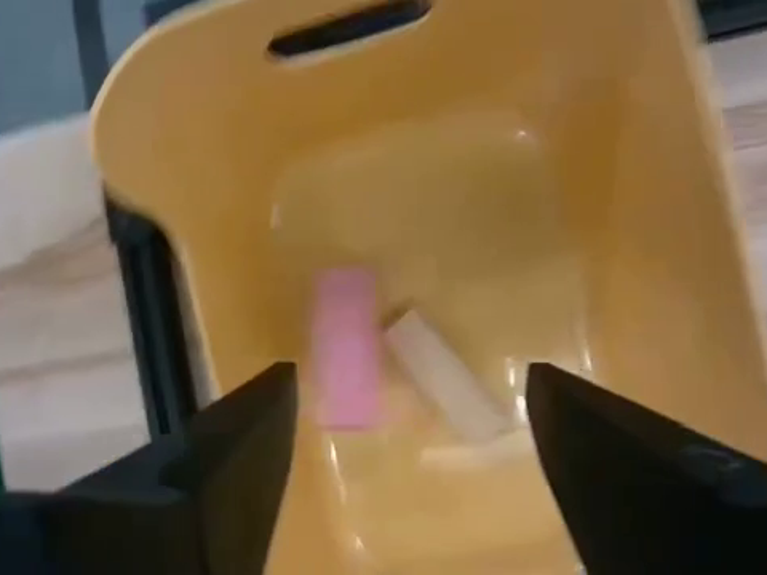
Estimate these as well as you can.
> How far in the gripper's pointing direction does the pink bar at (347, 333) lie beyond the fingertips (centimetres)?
14.5 cm
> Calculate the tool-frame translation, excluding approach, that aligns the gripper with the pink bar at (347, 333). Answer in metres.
0.021 m left; 0.054 m down
